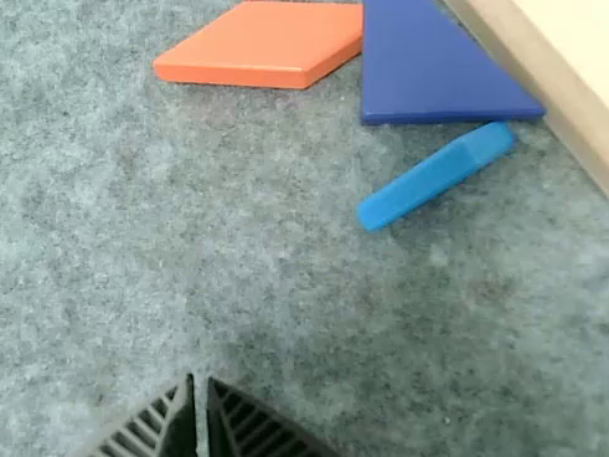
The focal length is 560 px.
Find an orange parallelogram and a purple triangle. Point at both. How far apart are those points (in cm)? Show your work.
Orange parallelogram: at (261, 46), depth ≈ 15.0 cm
Purple triangle: at (428, 68), depth ≈ 13.9 cm
Offset across the image ≈ 4.2 cm
Depth offset = 15.0 - 13.9 = 1.1 cm
Total distance = √(offset across the image² + depth offset²) = √(4.2² + 1.1²) = 4.3 cm
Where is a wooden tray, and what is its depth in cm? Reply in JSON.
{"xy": [589, 75], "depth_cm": 13.1}
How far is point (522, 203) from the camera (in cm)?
13.2
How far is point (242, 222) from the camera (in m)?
0.14
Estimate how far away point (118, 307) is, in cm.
14.5
